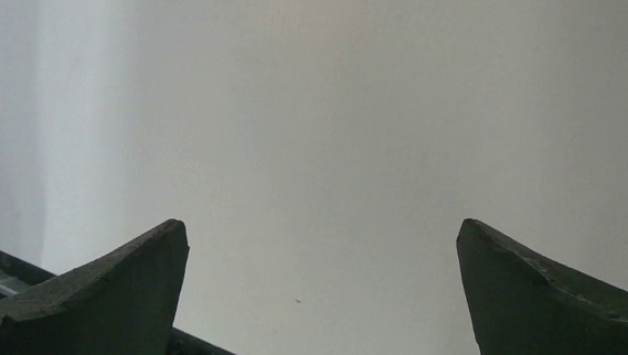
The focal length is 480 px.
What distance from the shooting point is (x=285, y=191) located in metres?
0.389

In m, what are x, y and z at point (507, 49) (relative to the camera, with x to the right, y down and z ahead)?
(0.127, -0.084, 0.307)

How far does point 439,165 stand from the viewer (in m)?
0.334

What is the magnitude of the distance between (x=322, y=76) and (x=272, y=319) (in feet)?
0.675

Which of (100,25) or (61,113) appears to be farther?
(61,113)

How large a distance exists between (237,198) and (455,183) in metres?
0.182

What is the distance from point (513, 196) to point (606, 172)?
2.23 inches

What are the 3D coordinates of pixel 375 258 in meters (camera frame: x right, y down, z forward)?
(0.047, 0.061, 0.360)

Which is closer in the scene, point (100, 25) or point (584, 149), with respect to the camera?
point (584, 149)

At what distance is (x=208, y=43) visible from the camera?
409mm

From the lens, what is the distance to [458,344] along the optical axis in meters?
0.339

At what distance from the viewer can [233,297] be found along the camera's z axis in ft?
1.379

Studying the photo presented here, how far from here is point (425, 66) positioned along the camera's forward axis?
1.088 feet

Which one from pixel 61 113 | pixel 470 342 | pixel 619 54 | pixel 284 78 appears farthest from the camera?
pixel 61 113

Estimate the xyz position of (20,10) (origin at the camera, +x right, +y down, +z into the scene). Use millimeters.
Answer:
(-312, -178, 509)

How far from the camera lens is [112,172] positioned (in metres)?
0.471

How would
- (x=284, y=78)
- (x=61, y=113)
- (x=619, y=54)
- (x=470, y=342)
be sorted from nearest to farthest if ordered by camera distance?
1. (x=619, y=54)
2. (x=470, y=342)
3. (x=284, y=78)
4. (x=61, y=113)

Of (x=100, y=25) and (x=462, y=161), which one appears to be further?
(x=100, y=25)

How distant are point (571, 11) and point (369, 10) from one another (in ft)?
0.438

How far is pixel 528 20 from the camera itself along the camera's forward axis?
11.83 inches

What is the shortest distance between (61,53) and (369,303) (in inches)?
15.48

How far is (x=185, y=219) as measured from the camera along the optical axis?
1.431 ft

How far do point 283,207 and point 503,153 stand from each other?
0.175 m
